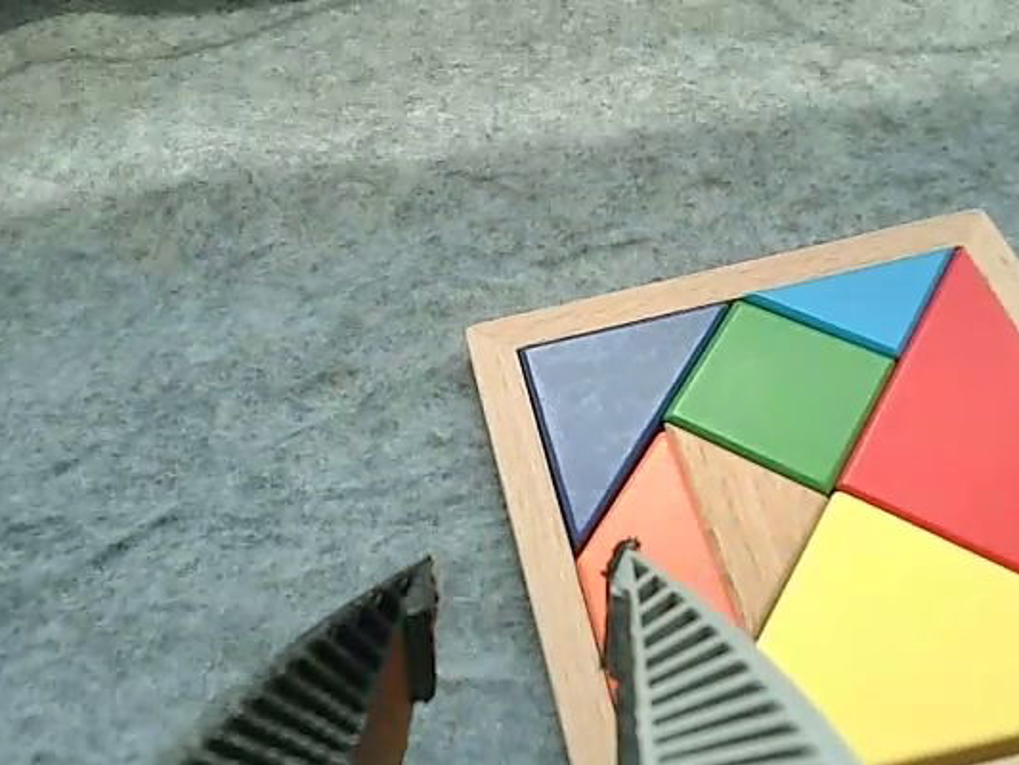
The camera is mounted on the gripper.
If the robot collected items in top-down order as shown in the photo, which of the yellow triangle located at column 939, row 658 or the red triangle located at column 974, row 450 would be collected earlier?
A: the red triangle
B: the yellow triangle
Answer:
A
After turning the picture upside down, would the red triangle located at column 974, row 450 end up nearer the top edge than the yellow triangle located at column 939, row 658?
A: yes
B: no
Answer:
B
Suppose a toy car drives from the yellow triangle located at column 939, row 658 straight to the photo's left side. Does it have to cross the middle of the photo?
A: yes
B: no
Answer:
A
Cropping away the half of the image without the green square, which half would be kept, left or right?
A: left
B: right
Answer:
B
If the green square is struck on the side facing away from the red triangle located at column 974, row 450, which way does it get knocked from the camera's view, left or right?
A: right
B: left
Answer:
A
